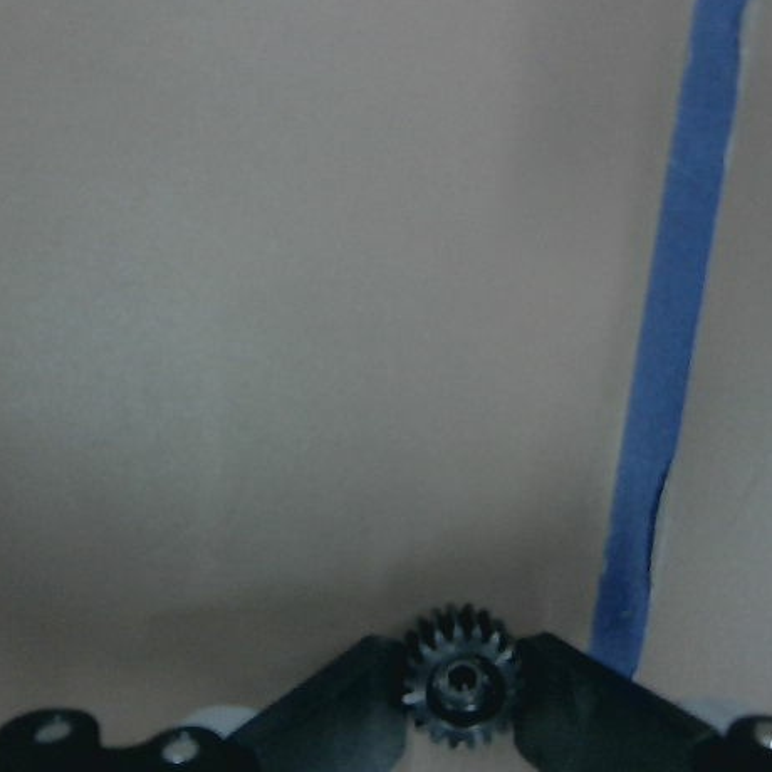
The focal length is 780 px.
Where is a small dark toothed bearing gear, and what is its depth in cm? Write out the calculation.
Pixel: (457, 662)
Edge pixels: (406, 672), (517, 678)
Size in the image = √((517 - 406)² + (678 - 672)²) = 111 px
Real size ≈ 1.9 cm
Depth = focal length · real size / size in the image = 780 · 1.9 / 111 = 13.4 cm
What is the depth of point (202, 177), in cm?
13.3
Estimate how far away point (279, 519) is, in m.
0.140
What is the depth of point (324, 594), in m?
0.141
